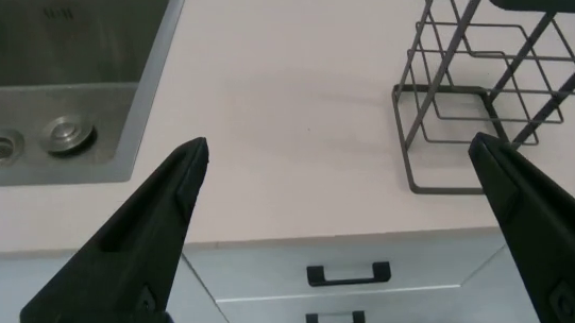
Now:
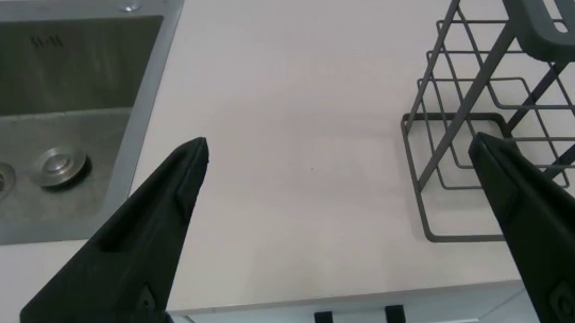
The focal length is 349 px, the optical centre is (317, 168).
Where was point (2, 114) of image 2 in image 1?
[10, 85]
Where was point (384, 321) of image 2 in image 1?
[371, 275]
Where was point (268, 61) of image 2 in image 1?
[269, 35]
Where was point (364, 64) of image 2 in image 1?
[359, 40]
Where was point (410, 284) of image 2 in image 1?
[395, 228]
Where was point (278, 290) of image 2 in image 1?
[275, 230]
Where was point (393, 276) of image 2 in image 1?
[380, 221]
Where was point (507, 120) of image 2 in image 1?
[489, 92]
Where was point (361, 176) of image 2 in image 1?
[354, 137]
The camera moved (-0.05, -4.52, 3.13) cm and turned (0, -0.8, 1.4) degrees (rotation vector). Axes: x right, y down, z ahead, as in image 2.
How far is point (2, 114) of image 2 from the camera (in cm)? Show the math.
In image 1: (10, 85)
Lens distortion: small
Without the rotation = (10, 85) rotated by (0, 0.8, -1.4) degrees = (17, 93)
Disparity in y = 93 - 114 = -21 px
Pixels from centre = 93 - 168 = -75 px
Depth = (focal length * move down - pixels from centre * move ahead) / disparity = (349 * (-4.52) - (-75) * 3.13) / (-21) = (-1577.48 - (-234.75)) / (-21) = -1342.73 / (-21) = 63.9 cm
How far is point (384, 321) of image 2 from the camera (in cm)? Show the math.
In image 1: (371, 275)
Lens distortion: small
Without the rotation = (371, 275) rotated by (0, 0.8, -1.4) degrees = (379, 274)
Disparity in y = 274 - 321 = -47 px
Pixels from centre = 274 - 168 = 106 px
Depth = (focal length * move down - pixels from centre * move ahead) / disparity = (349 * (-4.52) - 106 * 3.13) / (-47) = (-1577.48 - 331.78) / (-47) = -1909.26 / (-47) = 40.6 cm
